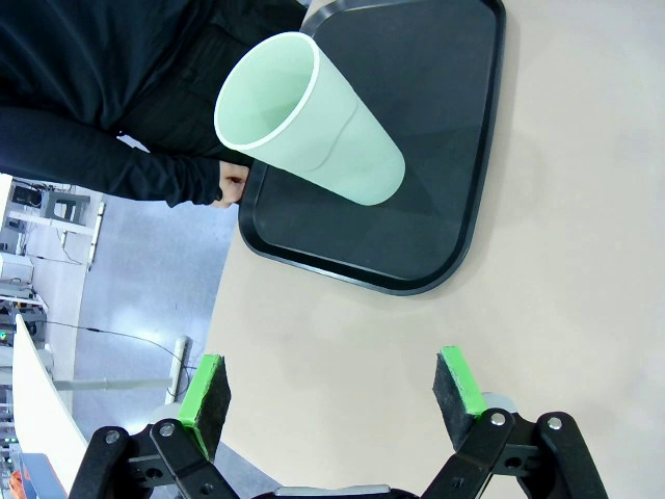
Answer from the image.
Operator: depth of the tumbler seen at 313,122
A rough figure will do.
Robot: around 21 centimetres
Operator: distance from camera to the point at 324,124? A rough figure will do.
Robot: around 22 centimetres
Operator: Let me know the depth of the point at 420,157. A rough figure will do.
Robot: around 32 centimetres
Operator: Let me know the depth of the point at 524,165. A rough figure will do.
Robot: around 27 centimetres
Operator: Find the depth of the point at 525,107. A rough figure will do.
Robot: around 28 centimetres
